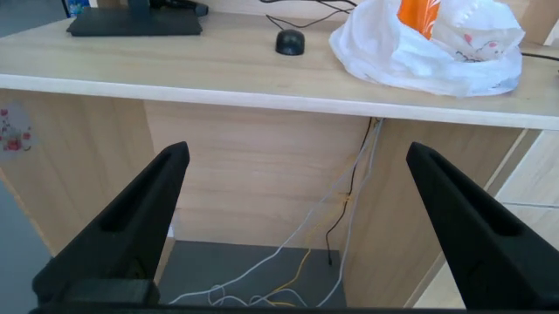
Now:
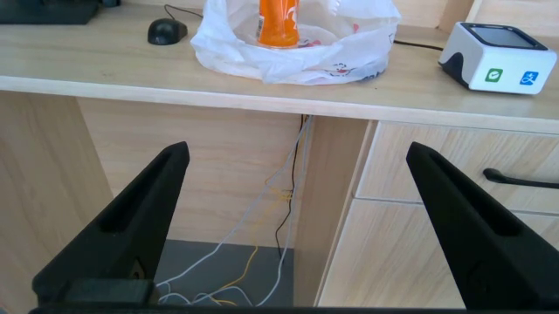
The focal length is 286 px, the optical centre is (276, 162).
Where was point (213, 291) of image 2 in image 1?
[267, 294]
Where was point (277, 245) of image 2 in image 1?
[327, 248]
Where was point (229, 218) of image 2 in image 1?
[281, 222]
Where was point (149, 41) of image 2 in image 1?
[278, 51]
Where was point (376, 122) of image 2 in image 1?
[537, 131]
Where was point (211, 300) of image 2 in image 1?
[267, 302]
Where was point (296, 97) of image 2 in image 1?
[464, 108]
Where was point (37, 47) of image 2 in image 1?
[180, 59]
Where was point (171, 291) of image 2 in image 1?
[226, 294]
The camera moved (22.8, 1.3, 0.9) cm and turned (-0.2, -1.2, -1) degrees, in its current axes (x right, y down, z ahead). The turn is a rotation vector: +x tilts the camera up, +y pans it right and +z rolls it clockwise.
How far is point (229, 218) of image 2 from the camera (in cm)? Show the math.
Same point in image 1: (281, 222)
Lens distortion: small
With the camera's turn undone = (281, 222) rotated by (0.2, 1.2, 1) degrees = (286, 221)
Parallax in x = 286 - 229 = 57 px
Pixels from centre = 286 - 276 = 10 px
Depth = (focal length · move right - pixels from centre · move ahead) / parallax = (286 · 22.8 - 10 · 0.9) / 57 = (6520.8 - 9) / 57 = 6511.8 / 57 = 114.2 cm
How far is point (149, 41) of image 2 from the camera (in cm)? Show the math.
Same point in image 1: (278, 51)
Lens distortion: small
With the camera's turn undone = (278, 51) rotated by (0.2, 1.2, 1) degrees = (286, 50)
Parallax in x = 286 - 149 = 137 px
Pixels from centre = 286 - 276 = 10 px
Depth = (focal length · move right - pixels from centre · move ahead) / parallax = (286 · 22.8 - 10 · 0.9) / 137 = (6520.8 - 9) / 137 = 6511.8 / 137 = 47.5 cm
